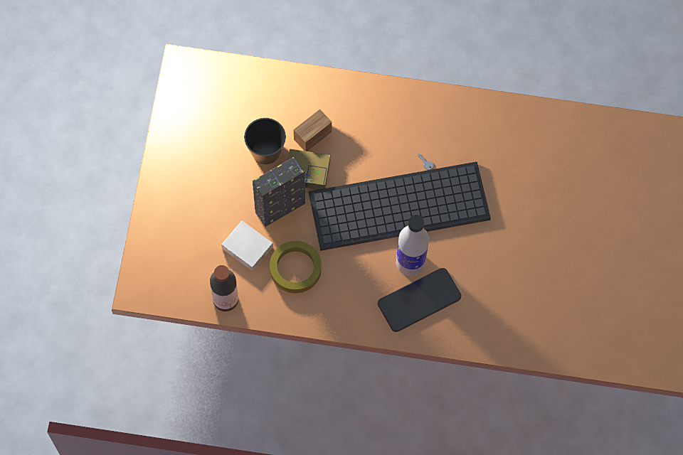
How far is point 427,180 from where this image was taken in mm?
3783

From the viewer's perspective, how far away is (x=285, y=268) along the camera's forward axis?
372.8 cm

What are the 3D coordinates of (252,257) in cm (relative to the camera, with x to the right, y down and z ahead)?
(-18.0, 6.2, 370.9)

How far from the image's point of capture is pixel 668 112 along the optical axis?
4712mm

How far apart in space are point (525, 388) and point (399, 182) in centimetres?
88.7

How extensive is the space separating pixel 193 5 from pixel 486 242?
1.40 m

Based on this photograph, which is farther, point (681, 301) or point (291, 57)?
point (291, 57)

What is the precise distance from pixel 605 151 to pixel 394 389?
0.93m

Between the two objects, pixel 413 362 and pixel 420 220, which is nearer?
pixel 420 220

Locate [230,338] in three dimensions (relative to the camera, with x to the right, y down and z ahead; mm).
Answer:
(-274, 274, 4481)

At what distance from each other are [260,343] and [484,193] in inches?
36.53

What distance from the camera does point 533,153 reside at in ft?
12.55

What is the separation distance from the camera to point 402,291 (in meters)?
3.71

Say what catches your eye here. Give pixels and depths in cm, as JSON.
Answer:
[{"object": "keyboard", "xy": [396, 203], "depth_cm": 376.3}, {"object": "cup", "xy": [265, 139], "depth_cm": 382.5}]

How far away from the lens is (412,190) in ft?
12.38

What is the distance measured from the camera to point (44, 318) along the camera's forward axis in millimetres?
4493

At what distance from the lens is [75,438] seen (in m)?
3.25
